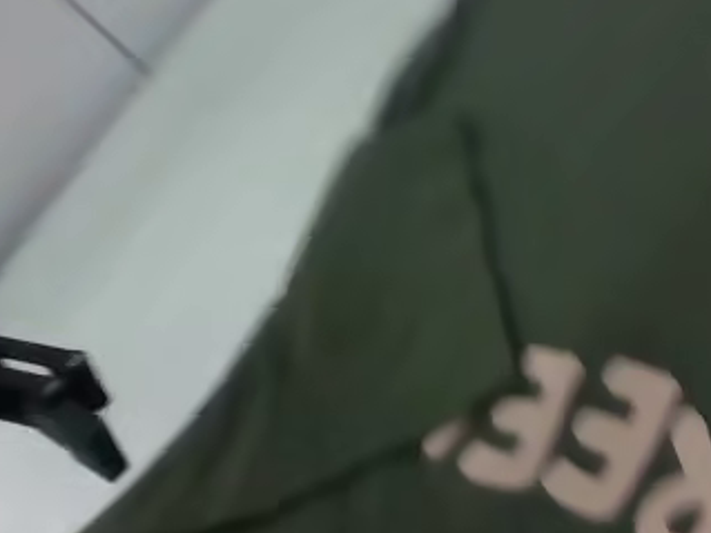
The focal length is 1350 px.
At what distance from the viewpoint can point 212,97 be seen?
84.9 centimetres

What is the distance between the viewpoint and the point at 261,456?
57.8 centimetres

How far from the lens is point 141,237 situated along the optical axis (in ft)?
2.617

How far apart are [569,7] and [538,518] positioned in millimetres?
277

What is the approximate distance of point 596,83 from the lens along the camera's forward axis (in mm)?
586

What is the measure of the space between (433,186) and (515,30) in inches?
3.76

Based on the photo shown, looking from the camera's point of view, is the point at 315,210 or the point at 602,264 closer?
the point at 602,264

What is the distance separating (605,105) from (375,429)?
167 mm

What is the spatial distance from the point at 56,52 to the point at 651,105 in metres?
0.510

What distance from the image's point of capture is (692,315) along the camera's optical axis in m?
0.467

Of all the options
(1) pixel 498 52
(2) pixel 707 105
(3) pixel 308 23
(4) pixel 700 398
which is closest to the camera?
(4) pixel 700 398

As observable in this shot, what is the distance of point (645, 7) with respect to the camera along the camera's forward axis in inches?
23.61

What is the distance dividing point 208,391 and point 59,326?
7.40 inches

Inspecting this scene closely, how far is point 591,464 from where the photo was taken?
0.457 metres

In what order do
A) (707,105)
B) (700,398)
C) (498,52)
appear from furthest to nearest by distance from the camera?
(498,52) > (707,105) > (700,398)

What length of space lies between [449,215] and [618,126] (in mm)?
84

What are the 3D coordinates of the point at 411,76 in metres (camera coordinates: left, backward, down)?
(-0.029, -0.696, -0.098)

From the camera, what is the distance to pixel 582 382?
0.482 metres

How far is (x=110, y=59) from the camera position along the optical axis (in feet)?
3.139

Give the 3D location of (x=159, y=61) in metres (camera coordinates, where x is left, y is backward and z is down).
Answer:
(0.143, -0.974, -0.149)

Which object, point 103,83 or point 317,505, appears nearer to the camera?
point 317,505

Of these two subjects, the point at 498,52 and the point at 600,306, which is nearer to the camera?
the point at 600,306

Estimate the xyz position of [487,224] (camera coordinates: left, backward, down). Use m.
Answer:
(-0.056, -0.577, -0.018)
